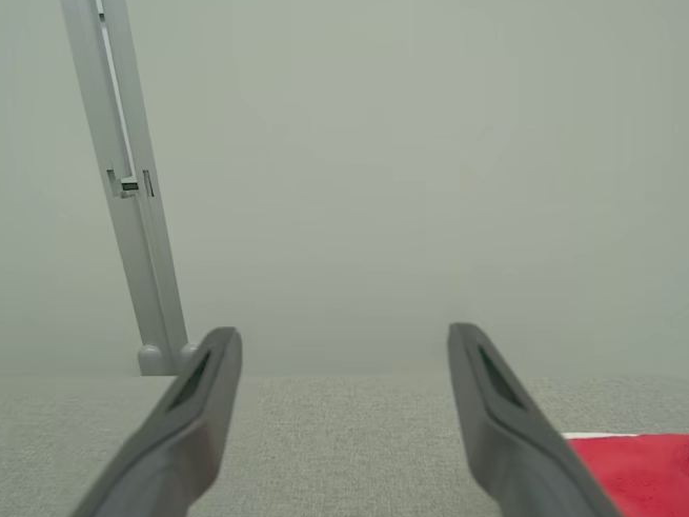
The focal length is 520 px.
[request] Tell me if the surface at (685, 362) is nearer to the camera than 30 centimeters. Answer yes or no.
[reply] No.
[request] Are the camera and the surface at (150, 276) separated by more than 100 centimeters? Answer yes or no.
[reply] No.
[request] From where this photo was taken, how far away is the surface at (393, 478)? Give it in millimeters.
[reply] I'd say 330 millimeters.
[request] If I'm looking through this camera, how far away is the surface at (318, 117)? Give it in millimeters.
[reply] Roughly 656 millimeters.
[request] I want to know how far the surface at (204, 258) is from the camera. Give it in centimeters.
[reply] Maybe 72.7 centimeters.
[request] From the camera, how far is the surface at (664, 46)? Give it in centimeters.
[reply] Looks like 61.5 centimeters.
